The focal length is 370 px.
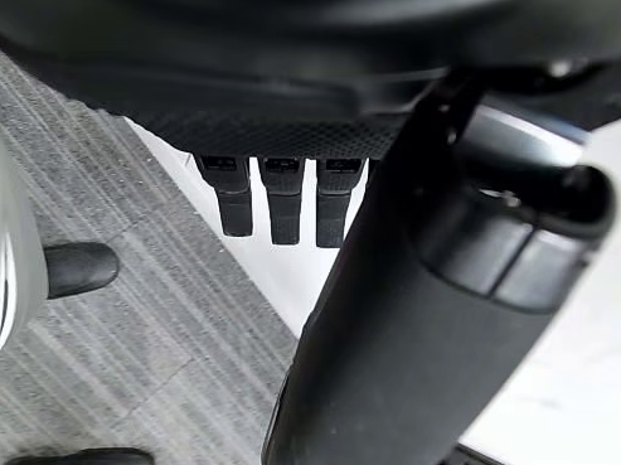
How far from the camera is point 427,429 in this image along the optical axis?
57 millimetres

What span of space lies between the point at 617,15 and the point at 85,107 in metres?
0.664

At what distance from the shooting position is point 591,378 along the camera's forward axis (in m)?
0.197

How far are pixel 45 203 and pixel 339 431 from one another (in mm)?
620

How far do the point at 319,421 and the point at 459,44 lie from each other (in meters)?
0.058

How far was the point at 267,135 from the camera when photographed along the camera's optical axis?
0.262 ft

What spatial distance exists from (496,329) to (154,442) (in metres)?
0.649

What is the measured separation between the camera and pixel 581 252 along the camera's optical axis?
1.79 inches

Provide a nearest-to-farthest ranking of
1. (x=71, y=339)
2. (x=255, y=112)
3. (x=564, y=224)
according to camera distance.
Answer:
(x=564, y=224), (x=255, y=112), (x=71, y=339)

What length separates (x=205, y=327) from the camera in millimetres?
602

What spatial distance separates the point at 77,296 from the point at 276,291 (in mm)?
289

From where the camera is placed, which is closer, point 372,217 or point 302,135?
point 372,217

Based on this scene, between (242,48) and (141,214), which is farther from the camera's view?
(141,214)

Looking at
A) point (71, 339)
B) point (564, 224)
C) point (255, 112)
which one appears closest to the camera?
point (564, 224)

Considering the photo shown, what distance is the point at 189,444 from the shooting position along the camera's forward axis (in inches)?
22.46

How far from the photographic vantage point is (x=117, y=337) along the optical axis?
0.553 metres

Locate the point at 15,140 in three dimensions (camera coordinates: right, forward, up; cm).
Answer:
(-41.1, 54.0, 12.7)

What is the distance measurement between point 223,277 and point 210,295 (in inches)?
1.40

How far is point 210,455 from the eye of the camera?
22.84 inches

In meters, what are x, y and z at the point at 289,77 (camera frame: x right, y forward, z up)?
(-0.003, 0.056, 0.022)

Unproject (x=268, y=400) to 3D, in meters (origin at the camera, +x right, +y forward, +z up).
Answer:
(-0.071, 0.626, -0.289)

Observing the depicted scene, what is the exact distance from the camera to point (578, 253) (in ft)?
0.149
